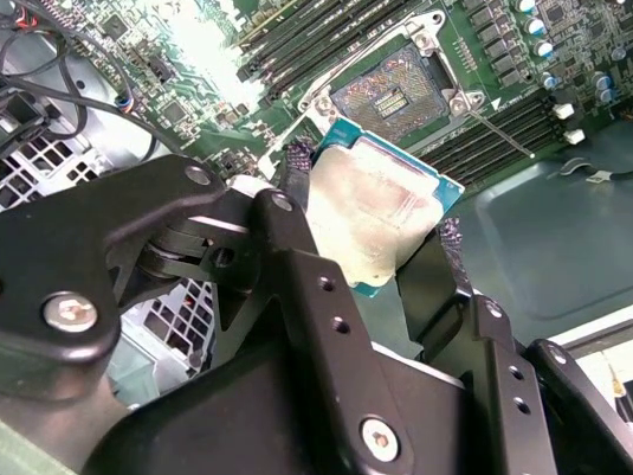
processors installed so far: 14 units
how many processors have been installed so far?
14 units have been installed so far.
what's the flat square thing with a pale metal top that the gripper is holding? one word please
cpu
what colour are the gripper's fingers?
the gripper's fingers are black.
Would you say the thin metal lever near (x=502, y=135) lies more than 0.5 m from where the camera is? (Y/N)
N.
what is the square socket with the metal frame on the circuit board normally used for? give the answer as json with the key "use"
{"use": "holding a cpu and connecting it to the motherboard"}
